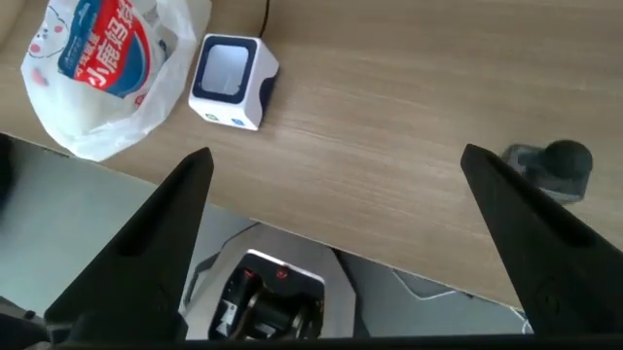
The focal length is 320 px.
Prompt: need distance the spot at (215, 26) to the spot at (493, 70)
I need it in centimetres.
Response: Roughly 41.6 cm.

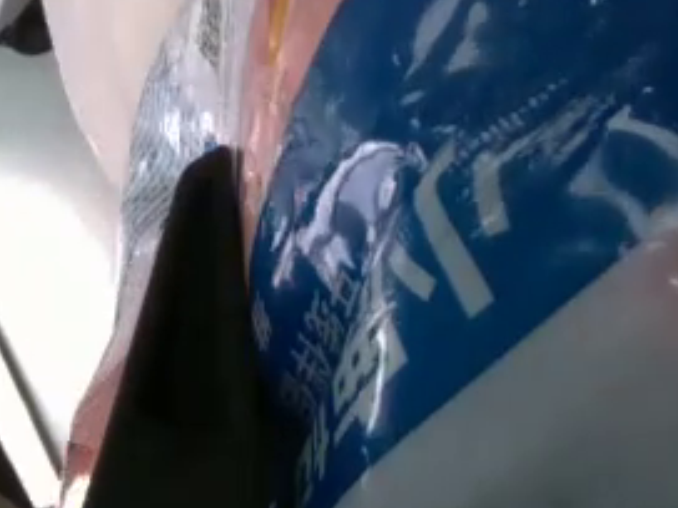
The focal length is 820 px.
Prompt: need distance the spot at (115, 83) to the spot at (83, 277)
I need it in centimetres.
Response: Roughly 160.1 cm.

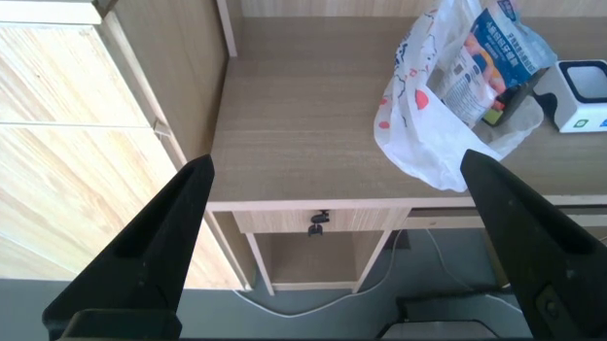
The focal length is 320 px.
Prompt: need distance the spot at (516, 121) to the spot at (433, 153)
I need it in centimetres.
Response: Roughly 16.0 cm.

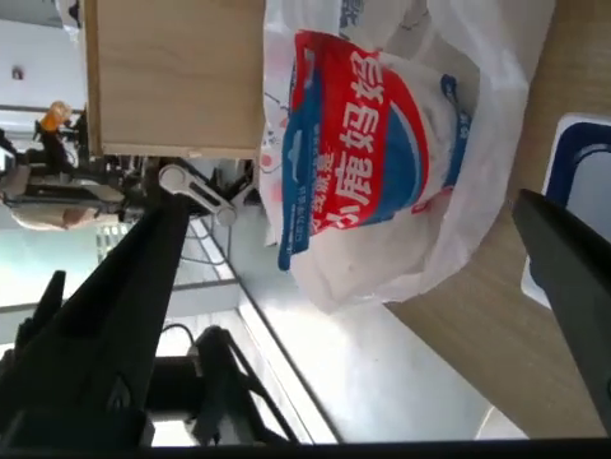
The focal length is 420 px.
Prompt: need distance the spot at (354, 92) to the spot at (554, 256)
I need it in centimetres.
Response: Roughly 20.5 cm.

